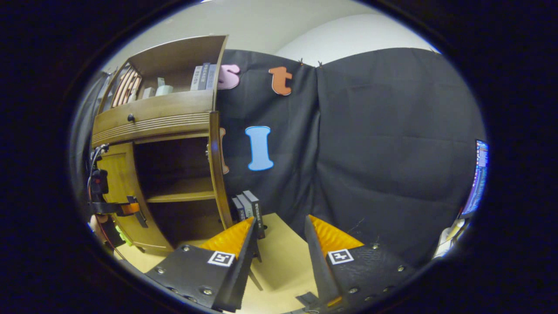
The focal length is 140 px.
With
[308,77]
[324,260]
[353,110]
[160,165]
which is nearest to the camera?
[324,260]

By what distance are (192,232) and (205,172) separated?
0.736 ft

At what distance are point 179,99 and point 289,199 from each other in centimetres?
47.6

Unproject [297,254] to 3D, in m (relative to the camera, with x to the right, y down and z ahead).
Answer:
(0.041, 0.241, 0.248)

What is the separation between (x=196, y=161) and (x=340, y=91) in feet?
1.798

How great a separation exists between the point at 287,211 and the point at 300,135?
32.0 cm

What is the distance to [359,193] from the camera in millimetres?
372

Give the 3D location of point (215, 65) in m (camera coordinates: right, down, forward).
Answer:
(-0.170, -0.285, 0.263)

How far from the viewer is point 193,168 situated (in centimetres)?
33.9

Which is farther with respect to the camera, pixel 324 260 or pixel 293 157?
pixel 293 157

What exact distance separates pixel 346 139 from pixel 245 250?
1.452 feet

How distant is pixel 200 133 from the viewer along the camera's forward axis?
0.593ft

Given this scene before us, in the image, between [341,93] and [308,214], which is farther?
[308,214]

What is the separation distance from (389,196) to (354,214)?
0.147 meters

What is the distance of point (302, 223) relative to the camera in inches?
20.84

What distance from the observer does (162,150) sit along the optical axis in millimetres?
289

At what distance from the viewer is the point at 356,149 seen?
15.14 inches

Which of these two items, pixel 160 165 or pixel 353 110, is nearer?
pixel 160 165

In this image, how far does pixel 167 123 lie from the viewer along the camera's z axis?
0.150 m

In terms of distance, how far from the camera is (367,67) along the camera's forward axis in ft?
1.019

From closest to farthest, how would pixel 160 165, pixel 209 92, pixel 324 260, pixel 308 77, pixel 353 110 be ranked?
1. pixel 324 260
2. pixel 209 92
3. pixel 160 165
4. pixel 353 110
5. pixel 308 77

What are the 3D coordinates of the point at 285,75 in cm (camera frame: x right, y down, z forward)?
(2.6, -39.0, 47.5)

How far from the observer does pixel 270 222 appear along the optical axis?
405mm
